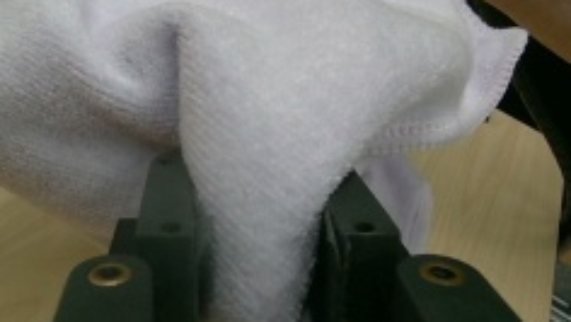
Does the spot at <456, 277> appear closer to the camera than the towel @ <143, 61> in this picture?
yes
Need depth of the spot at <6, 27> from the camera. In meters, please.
Roughly 0.095 m.
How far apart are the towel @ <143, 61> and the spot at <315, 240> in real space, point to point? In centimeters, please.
Close to 4.7 cm.
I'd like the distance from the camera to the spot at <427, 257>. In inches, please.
Approximately 3.1 in.
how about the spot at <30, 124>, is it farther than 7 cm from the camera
yes
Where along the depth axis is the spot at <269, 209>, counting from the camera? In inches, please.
The camera is 3.4 in from the spot at <269, 209>.
